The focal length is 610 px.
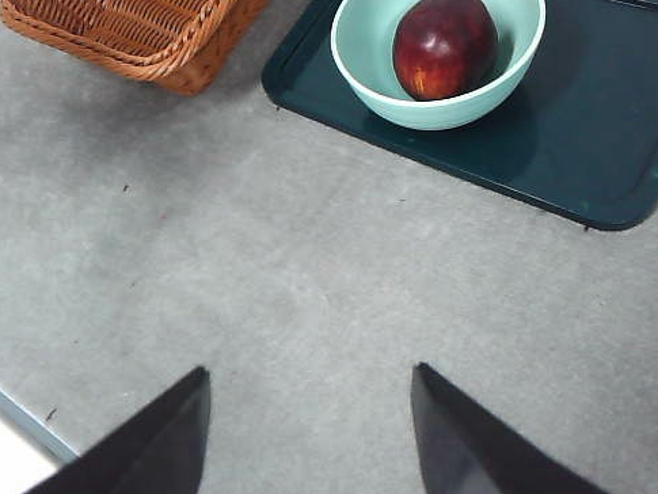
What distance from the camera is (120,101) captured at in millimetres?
473

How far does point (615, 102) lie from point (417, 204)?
12.9 cm

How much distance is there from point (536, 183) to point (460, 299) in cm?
8.1

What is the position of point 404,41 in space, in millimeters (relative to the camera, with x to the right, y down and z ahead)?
(44, -121, 360)

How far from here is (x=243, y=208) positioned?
402mm

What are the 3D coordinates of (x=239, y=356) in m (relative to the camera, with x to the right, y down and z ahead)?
(-0.052, 0.064, 0.357)

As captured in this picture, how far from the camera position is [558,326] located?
0.32 m

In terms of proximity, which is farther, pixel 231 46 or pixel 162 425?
pixel 231 46

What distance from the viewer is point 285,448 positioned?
329 millimetres

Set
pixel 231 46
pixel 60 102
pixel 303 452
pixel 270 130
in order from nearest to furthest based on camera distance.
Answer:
pixel 303 452 → pixel 270 130 → pixel 231 46 → pixel 60 102

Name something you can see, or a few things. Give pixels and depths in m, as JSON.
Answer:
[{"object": "black tray", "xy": [623, 118], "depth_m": 0.361}, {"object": "teal bowl", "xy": [368, 67], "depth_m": 0.388}, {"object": "dark maroon plum", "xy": [442, 42], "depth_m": 0.347}]

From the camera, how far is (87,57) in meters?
0.41

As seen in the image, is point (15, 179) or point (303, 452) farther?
point (15, 179)

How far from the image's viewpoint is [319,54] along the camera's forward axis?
0.44 metres

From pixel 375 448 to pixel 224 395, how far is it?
0.09m

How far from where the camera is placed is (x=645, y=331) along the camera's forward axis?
31.3 centimetres

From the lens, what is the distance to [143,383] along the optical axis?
364 millimetres

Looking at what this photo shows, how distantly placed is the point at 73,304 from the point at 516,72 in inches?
12.12
